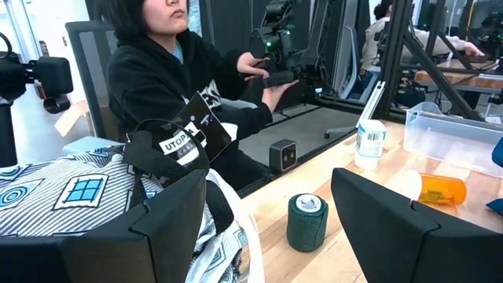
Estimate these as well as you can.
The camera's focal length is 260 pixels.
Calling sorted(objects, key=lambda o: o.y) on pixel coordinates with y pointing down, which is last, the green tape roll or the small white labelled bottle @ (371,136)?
the green tape roll

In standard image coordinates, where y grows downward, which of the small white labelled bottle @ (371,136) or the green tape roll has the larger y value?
the green tape roll

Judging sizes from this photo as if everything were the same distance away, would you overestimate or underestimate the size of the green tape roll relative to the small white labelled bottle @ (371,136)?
overestimate

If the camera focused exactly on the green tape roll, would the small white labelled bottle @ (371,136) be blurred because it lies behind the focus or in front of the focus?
behind the focus

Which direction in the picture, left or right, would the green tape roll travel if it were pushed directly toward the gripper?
left

